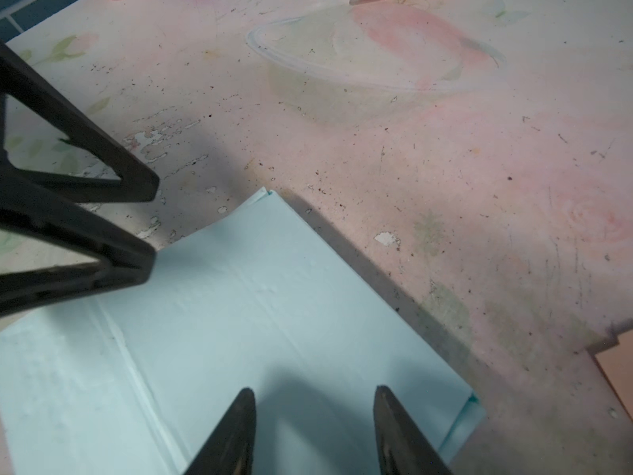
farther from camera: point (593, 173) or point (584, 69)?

point (584, 69)

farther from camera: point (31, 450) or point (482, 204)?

point (482, 204)

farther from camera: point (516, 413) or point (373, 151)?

point (373, 151)

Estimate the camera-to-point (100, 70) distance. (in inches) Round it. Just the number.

13

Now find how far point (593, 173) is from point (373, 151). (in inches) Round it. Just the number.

6

